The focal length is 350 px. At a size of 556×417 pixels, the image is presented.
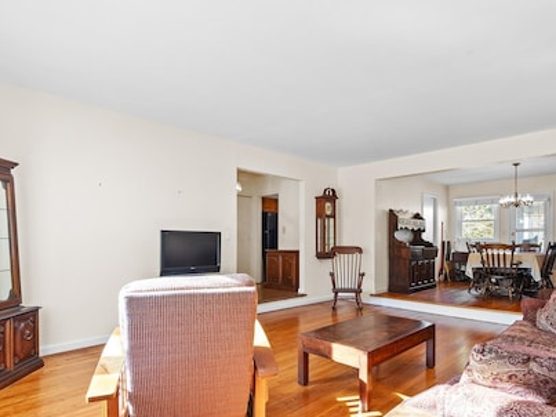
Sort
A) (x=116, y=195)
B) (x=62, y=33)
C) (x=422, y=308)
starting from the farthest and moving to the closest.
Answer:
(x=422, y=308), (x=116, y=195), (x=62, y=33)

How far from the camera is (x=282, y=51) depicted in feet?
9.04

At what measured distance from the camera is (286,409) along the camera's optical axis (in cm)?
225

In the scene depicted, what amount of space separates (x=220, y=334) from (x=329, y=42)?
212cm

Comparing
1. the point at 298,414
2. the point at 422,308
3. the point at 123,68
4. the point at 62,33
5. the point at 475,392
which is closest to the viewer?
the point at 475,392

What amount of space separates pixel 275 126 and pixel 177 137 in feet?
4.04

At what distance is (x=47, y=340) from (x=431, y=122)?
468 centimetres

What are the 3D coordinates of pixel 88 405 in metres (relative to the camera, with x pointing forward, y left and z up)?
(2.39, 1.27, -1.34)

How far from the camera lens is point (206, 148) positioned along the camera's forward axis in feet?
16.0

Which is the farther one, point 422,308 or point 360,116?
point 422,308

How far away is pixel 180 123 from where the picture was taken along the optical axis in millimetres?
4518

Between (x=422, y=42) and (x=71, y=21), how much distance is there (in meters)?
2.35

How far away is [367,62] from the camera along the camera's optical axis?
113 inches

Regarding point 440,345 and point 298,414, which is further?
point 440,345

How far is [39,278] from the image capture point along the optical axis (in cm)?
353

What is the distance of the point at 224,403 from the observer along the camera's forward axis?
1620 mm

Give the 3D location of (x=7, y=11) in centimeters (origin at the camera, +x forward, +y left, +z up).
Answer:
(245, 165, 119)

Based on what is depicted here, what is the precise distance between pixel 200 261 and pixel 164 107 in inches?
71.3

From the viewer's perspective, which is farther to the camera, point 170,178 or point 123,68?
point 170,178

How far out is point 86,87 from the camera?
355 centimetres

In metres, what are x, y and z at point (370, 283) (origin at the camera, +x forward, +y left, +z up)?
(6.26, -1.73, -1.40)

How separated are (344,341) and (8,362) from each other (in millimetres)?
2592

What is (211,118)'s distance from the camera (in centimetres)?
427
